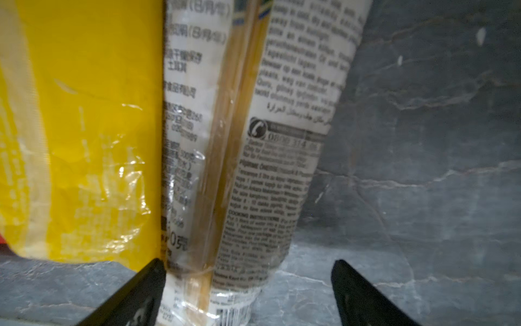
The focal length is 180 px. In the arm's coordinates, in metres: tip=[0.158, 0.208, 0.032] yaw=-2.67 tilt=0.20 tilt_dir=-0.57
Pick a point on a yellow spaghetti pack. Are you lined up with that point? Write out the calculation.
Yellow spaghetti pack: pixel (82, 51)
Where the gripper would land: (252, 267)
Error right in the image: about -0.064 m
Error up in the image: about 0.093 m
Image right, in the arm's axes = (cos(yaw), sin(yaw)) = (cos(-2.67), sin(-2.67)) = (-0.891, -0.454)
Image up, in the arm's axes = (-sin(yaw), cos(yaw)) = (0.454, -0.891)
Move = error right * image right + error up * image up = -0.064 * (-0.891, -0.454) + 0.093 * (0.454, -0.891) = (0.099, -0.054) m
New position = tip + move = (0.158, 0.208) + (0.099, -0.054) = (0.257, 0.154) m
Length of the move = sqrt(0.099^2 + (-0.054)^2) = 0.113 m
Lined up (within 0.02 m)? 0.113 >= 0.02, so no
